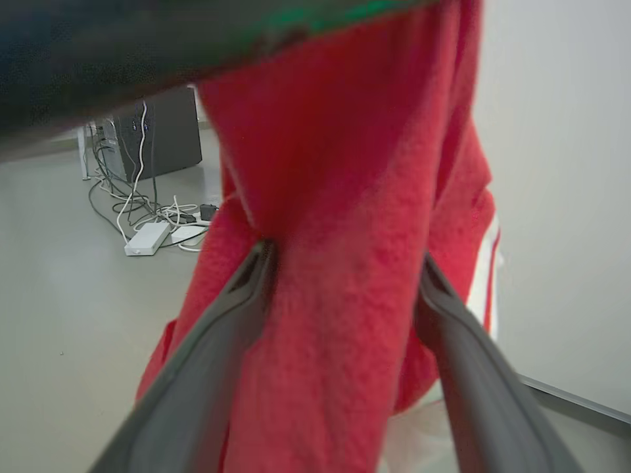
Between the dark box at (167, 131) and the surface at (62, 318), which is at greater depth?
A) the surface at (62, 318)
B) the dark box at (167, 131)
B
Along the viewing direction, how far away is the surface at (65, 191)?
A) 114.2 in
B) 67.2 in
B
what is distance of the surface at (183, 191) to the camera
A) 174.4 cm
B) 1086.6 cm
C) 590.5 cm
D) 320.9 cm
A
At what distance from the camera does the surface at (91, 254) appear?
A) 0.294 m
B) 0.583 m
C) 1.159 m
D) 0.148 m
C
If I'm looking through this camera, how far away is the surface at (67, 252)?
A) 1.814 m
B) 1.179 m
B
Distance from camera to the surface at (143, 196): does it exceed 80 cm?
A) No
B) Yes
B
